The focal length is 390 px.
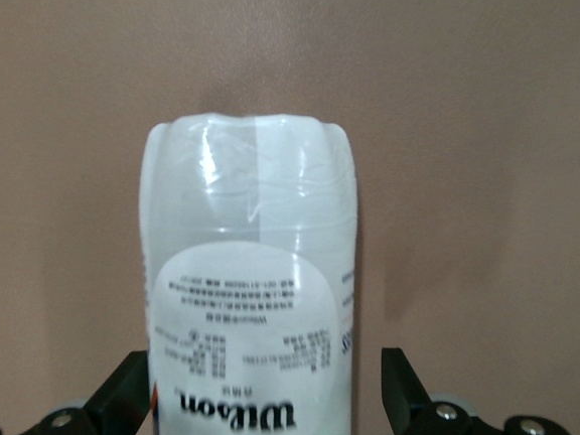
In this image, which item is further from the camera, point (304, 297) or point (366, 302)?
point (366, 302)

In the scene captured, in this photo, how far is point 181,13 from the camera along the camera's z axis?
174mm

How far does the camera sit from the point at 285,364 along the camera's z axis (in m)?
0.122

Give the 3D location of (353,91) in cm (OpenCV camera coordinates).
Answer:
(2.8, -5.6, 17.3)

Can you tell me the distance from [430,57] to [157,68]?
0.122 meters

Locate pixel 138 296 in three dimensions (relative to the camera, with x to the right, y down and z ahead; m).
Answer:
(-0.075, 0.039, 0.194)

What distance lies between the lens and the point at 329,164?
12.9 centimetres

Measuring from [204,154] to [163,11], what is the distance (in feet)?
0.312

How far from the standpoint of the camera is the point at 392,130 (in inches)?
6.83

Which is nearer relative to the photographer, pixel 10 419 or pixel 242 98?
pixel 242 98

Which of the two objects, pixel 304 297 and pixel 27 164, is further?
pixel 27 164

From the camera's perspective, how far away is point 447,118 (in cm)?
17.1

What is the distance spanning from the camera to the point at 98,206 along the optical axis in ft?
0.620

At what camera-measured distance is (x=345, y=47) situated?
0.170 metres

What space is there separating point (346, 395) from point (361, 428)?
0.073 m

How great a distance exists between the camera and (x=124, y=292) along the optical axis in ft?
0.637

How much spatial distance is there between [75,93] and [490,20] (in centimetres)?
19.0
